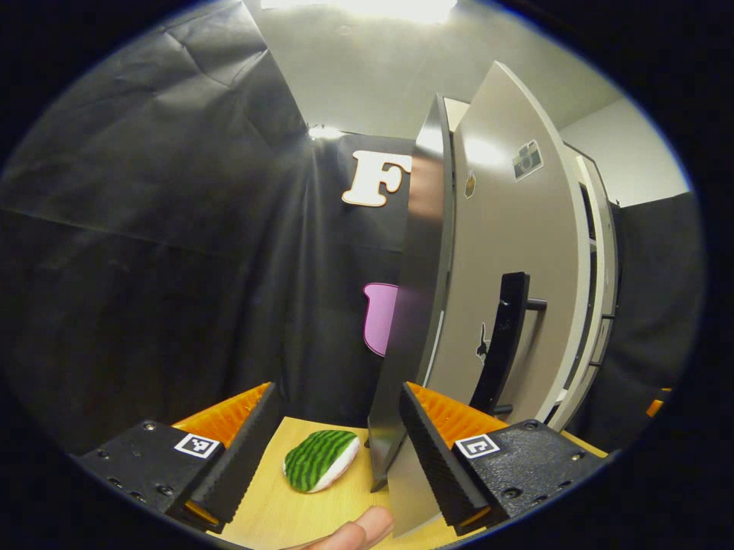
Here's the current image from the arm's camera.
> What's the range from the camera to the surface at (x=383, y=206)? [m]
around 0.877 meters
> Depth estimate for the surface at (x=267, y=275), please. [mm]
around 729 millimeters
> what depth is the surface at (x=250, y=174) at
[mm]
around 502 millimeters
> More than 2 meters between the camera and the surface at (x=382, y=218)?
nope
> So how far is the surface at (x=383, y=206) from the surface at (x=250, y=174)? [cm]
around 50.9 centimeters
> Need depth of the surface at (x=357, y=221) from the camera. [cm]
around 87.6 centimeters
